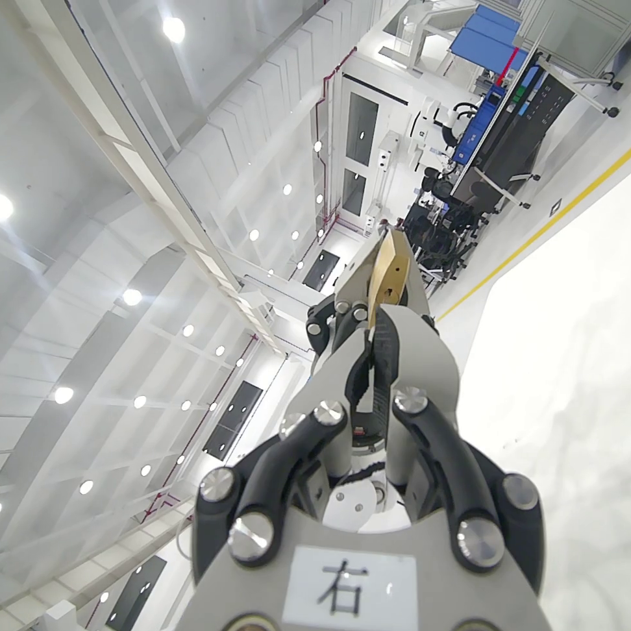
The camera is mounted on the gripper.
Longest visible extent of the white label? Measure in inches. 0.9
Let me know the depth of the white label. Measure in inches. 2.0
